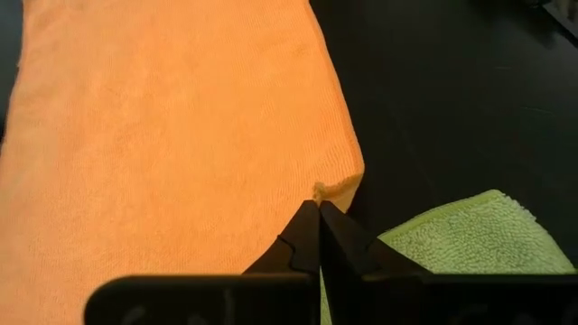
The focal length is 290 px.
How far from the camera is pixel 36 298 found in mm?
207

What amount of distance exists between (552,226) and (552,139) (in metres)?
0.055

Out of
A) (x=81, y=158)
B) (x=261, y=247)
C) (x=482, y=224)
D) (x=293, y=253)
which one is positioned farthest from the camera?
(x=81, y=158)

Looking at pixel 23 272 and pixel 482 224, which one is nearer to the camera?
pixel 482 224

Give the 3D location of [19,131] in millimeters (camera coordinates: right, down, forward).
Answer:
(-255, -32, 271)

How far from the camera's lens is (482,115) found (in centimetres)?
19.0

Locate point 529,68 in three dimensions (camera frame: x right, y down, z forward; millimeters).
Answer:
(159, -65, 193)

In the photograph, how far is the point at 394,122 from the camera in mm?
205

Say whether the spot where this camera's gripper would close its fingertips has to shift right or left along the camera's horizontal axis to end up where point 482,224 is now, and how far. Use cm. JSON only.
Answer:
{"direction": "right", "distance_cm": 9.2}

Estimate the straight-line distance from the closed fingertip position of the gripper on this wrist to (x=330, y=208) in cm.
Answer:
1.3

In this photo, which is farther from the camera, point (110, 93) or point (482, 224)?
point (110, 93)

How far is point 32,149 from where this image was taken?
0.260 m

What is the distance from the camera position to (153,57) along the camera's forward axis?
0.283 meters

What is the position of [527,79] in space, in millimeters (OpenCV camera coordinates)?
(156, -56, 190)

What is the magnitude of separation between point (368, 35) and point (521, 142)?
0.132 metres

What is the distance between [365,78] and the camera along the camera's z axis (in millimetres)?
219

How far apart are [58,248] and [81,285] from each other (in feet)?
0.128

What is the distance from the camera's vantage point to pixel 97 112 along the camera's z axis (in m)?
0.274

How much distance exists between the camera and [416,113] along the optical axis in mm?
202

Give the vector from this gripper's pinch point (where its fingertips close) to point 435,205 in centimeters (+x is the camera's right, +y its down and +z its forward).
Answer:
(7.7, 0.5, 6.6)

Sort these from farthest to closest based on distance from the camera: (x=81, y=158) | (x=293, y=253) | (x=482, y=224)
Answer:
(x=81, y=158) > (x=482, y=224) > (x=293, y=253)

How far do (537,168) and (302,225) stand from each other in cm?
16.9

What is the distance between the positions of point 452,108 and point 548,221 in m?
0.085

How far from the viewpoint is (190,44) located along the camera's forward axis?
0.910 feet

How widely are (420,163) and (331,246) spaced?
0.135 meters

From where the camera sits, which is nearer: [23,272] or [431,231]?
[431,231]

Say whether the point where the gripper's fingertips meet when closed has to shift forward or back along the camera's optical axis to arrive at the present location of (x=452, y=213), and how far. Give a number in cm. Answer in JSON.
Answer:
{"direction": "forward", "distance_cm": 5.2}
